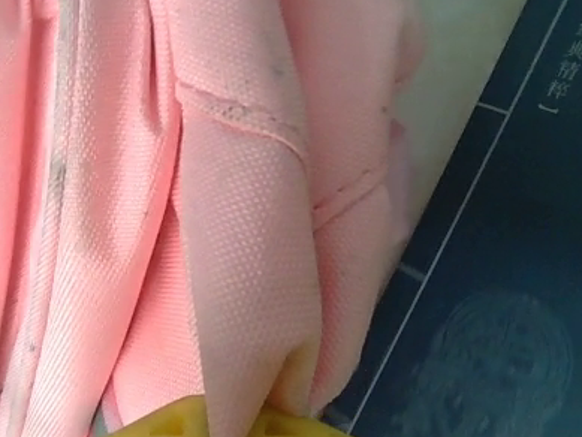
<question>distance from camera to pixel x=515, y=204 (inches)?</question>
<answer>It's roughly 6.3in from the lens.</answer>
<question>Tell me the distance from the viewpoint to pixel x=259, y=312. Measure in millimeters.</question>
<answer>Depth: 80mm.</answer>
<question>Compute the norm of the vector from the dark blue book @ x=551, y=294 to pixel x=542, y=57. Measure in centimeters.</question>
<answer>Just about 6.0cm.</answer>
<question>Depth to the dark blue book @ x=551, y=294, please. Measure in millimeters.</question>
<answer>I'd estimate 153mm.</answer>
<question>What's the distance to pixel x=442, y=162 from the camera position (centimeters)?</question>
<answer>It's roughly 17.5cm from the lens.</answer>
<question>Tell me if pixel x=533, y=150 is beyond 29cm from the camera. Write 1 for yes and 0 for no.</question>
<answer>0</answer>
